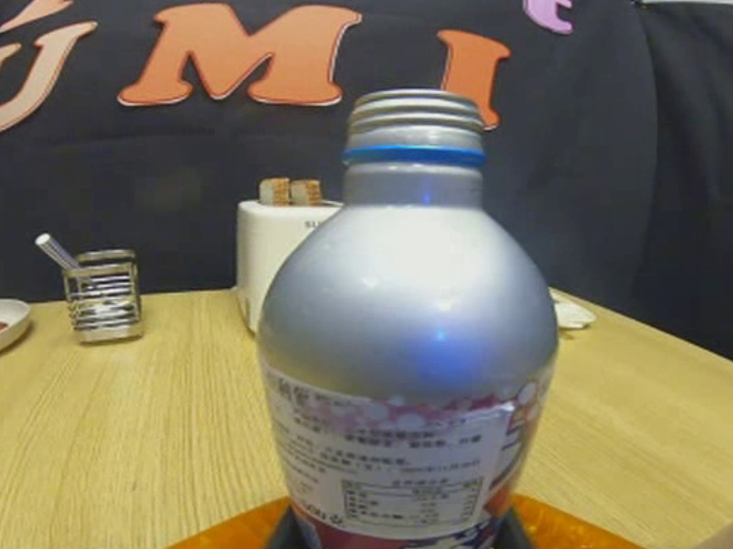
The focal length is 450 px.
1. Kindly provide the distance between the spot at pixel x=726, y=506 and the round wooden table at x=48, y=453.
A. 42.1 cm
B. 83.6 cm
A
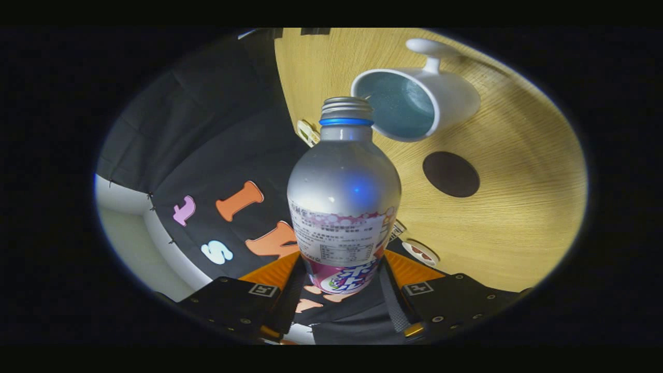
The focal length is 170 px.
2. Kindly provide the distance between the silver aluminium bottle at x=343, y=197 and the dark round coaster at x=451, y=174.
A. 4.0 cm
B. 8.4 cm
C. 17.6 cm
C
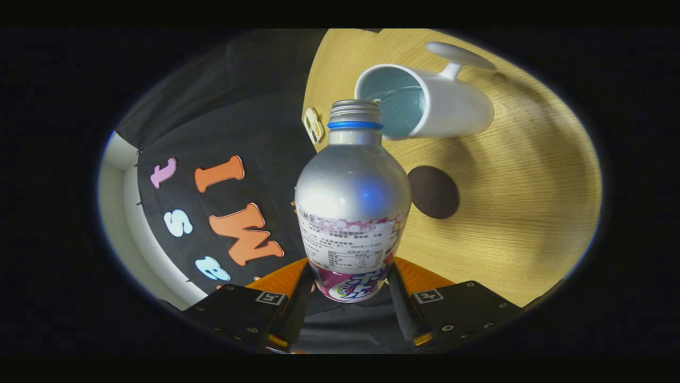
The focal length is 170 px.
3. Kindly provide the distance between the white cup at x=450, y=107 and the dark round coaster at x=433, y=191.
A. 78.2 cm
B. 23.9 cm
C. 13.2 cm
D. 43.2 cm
C
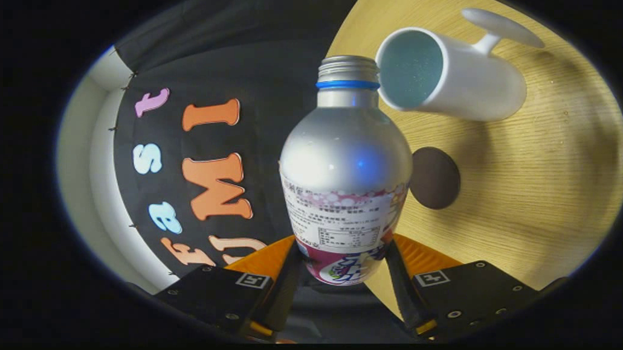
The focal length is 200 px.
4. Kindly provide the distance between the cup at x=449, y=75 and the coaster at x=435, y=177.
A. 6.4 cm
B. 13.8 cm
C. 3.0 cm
B
